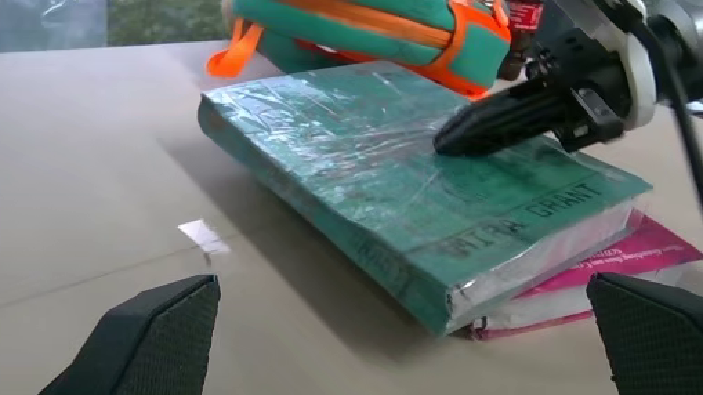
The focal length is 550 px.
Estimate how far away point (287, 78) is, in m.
0.39
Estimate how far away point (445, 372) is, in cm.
24.3
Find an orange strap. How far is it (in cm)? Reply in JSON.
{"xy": [227, 62], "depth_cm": 49.7}
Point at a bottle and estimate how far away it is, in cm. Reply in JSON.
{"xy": [525, 10], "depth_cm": 61.3}
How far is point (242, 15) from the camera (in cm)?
49.4
